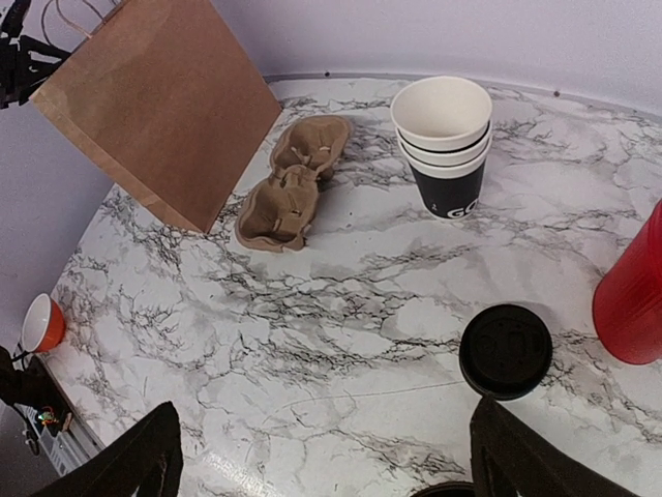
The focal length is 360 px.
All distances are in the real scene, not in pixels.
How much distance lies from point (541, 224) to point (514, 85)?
0.257 metres

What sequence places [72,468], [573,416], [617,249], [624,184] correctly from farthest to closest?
[72,468], [624,184], [617,249], [573,416]

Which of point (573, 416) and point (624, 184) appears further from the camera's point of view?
point (624, 184)

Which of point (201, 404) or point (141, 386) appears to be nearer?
point (201, 404)

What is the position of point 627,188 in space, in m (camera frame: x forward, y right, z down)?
(0.314, 0.363, -0.067)

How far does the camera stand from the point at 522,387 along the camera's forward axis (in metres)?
0.255

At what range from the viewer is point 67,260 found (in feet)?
2.281

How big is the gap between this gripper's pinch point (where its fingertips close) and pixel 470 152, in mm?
250

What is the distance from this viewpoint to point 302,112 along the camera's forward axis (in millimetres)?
573

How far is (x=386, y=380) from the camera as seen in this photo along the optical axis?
0.327 meters

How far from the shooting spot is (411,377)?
319 millimetres

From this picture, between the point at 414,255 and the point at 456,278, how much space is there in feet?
0.177

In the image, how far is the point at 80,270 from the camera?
0.611 m

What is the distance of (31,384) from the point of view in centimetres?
45.1

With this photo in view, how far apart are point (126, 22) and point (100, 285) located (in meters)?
0.442

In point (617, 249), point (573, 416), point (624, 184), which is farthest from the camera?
point (624, 184)

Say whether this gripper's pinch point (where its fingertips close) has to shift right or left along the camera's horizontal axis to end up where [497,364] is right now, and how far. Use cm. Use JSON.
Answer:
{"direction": "right", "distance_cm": 14.8}

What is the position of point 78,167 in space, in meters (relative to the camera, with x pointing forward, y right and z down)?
(0.671, -0.558, -0.179)

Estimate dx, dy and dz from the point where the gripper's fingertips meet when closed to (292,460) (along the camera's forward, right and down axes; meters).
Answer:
(0.222, -0.032, 0.164)

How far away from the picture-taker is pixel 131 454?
0.214 feet

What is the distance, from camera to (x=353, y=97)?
0.546m

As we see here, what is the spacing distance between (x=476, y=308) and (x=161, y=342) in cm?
39.7

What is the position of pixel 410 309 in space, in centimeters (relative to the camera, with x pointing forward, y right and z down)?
(35.3, 8.9, 6.4)

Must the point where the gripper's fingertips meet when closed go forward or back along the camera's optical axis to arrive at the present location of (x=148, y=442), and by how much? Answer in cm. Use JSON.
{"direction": "back", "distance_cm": 2.1}

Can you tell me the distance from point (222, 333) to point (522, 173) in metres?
0.413

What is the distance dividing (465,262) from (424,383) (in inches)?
5.19

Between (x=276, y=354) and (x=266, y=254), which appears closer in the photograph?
(x=276, y=354)
